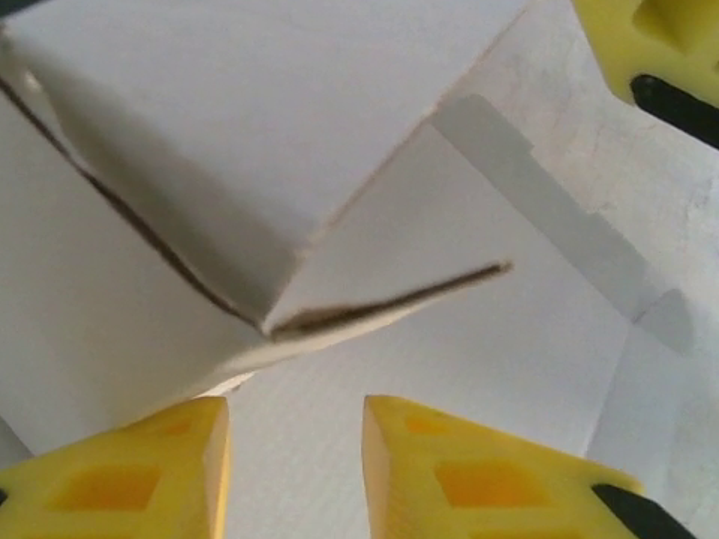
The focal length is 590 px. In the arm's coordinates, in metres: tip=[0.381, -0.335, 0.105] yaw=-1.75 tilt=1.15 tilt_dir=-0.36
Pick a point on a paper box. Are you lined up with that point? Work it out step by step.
Paper box: pixel (204, 178)
Where the gripper would land, going straight down: (175, 518)
Offset right in the image: about -0.030 m (measured in the arm's xy plane; from this camera angle, the point appears right of the landing spot)
Offset up in the image: about 0.001 m
Image right, in the arm's axes = (cos(yaw), sin(yaw)) = (cos(-1.75), sin(-1.75)) = (-0.178, -0.984)
Image up, in the arm's axes = (-sin(yaw), cos(yaw)) = (0.984, -0.178)
Move = offset right * image right + offset up * image up = -0.030 * (-0.178, -0.984) + 0.001 * (0.984, -0.178) = (0.006, 0.029) m
Target = tip + move = (0.381, -0.335) + (0.006, 0.029) = (0.387, -0.306) m
Length of the move = sqrt(0.006^2 + 0.029^2) = 0.030 m
Lined up (within 0.02 m)? 0.030 >= 0.02, so no
